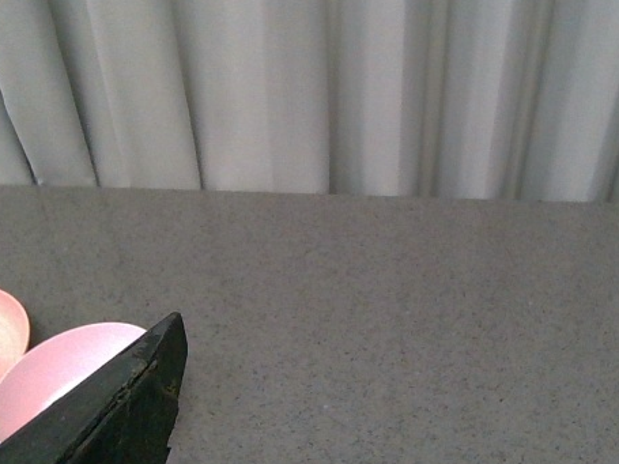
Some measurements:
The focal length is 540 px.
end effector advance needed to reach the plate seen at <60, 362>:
0.23 metres
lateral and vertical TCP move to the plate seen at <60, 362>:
0.24 metres to the left / 0.25 metres down
